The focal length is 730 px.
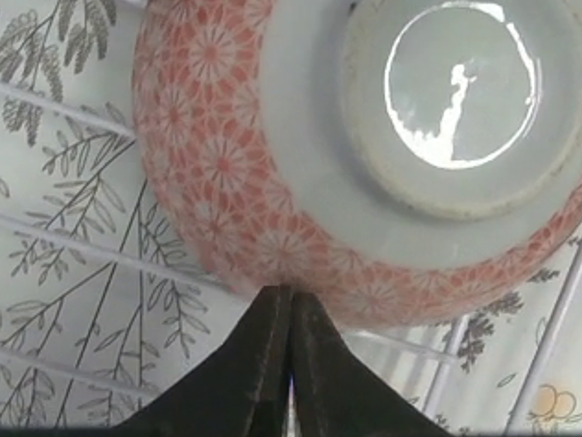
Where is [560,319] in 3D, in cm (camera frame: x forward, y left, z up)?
(20.4, -7.7, -2.9)

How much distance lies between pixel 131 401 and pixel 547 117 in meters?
0.14

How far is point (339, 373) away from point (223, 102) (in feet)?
0.19

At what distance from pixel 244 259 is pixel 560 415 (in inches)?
5.23

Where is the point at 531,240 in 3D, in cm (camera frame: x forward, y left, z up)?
(14.3, -4.8, -0.4)

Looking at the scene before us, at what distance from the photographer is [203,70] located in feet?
0.45

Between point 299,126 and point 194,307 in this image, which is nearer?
point 299,126

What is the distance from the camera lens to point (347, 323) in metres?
0.15

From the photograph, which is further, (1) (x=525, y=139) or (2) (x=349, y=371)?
(1) (x=525, y=139)

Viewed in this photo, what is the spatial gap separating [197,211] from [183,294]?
0.06 metres

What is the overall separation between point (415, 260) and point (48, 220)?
0.11m

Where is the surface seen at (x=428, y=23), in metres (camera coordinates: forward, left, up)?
(0.123, -0.023, 0.033)

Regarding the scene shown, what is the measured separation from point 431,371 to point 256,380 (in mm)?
133

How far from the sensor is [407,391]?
0.22 meters

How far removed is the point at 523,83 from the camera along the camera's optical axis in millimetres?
128

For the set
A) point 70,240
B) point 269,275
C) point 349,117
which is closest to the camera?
point 349,117

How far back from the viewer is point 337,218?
0.438 ft

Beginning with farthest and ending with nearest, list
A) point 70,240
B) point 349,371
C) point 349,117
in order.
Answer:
point 70,240 > point 349,117 > point 349,371

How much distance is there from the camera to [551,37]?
12.9 cm

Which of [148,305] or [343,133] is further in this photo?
[148,305]

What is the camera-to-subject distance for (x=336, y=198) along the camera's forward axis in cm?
13.2

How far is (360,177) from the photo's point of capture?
129 mm

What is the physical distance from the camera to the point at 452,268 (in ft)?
0.46
